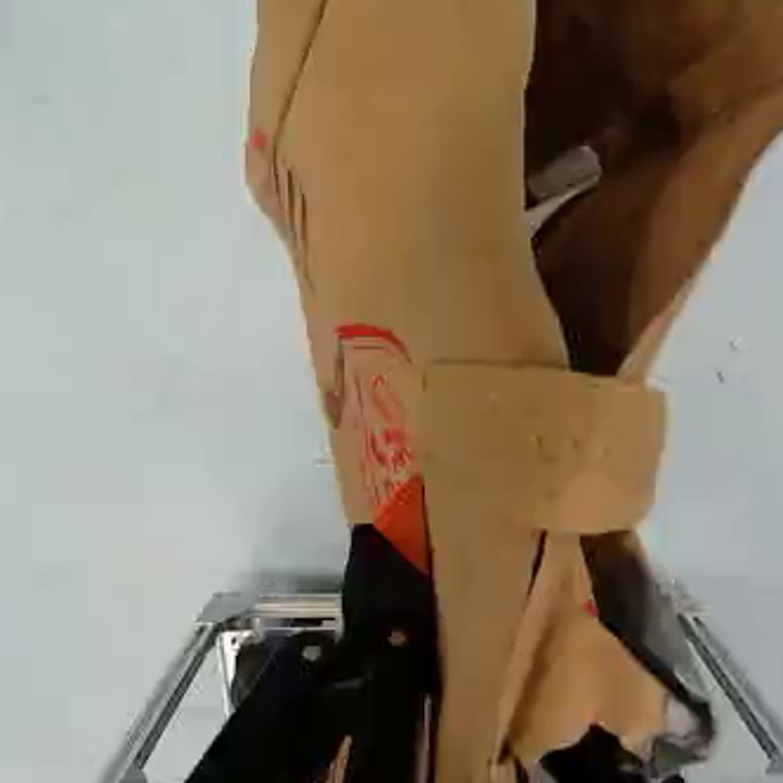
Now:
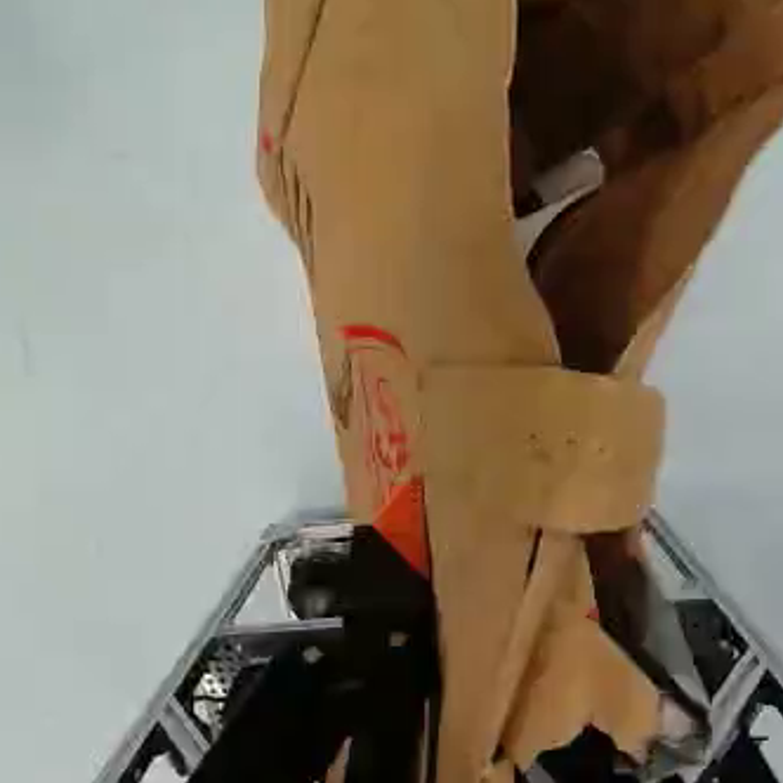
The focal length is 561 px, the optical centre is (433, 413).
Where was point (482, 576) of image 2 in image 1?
moved
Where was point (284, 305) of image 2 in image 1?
[252, 319]
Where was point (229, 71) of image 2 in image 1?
[203, 4]
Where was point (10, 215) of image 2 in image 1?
out of view
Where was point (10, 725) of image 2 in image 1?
out of view
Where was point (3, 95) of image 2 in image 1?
out of view
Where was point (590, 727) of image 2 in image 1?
on the gripper
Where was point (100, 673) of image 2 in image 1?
out of view
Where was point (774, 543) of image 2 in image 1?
out of view
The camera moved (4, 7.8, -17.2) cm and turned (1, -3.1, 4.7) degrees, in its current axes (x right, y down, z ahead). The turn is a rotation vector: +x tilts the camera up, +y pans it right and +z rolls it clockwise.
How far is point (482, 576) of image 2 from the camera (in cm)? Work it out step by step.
In image 1: it moved, so can't triangulate
Depth by eye ≈ 12.3 cm
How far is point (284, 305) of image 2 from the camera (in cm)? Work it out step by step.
In image 1: (252, 319)
Lens distortion: small
Without the rotation = (252, 319) rotated by (-1, 3.1, -4.7) degrees = (279, 344)
Parallax in y = 344 - 305 = 39 px
Pixels from centre = 344 - 413 = -69 px
Depth = (focal length * move down - pixels from centre * move ahead) / parallax = (561 * 7.8 - (-69) * (-17.2)) / 39 = (4375.8 - 1186.8) / 39 = 3189 / 39 = 81.8 cm
